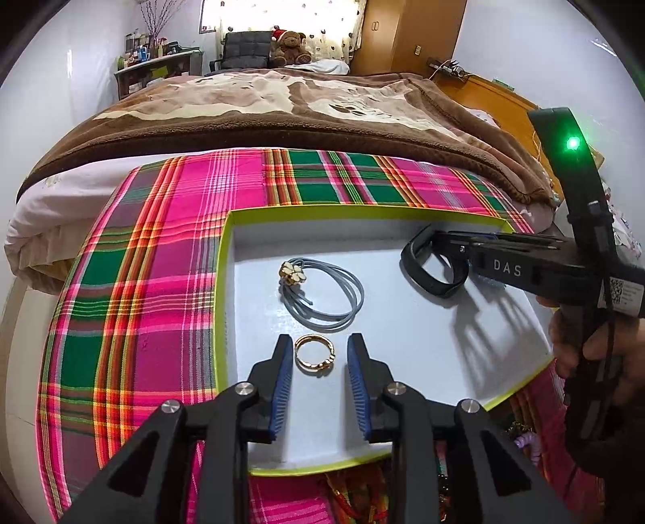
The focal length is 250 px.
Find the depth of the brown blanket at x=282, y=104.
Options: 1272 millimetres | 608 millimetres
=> 608 millimetres
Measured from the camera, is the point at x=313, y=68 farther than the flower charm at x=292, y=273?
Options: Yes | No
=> Yes
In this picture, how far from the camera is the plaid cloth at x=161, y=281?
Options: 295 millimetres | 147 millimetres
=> 147 millimetres
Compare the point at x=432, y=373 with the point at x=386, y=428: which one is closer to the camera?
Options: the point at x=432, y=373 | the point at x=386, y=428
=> the point at x=386, y=428
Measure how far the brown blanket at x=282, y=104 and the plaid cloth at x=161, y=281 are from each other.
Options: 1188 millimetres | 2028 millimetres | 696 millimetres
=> 696 millimetres
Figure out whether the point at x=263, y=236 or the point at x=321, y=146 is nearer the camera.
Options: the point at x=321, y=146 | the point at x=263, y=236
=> the point at x=263, y=236
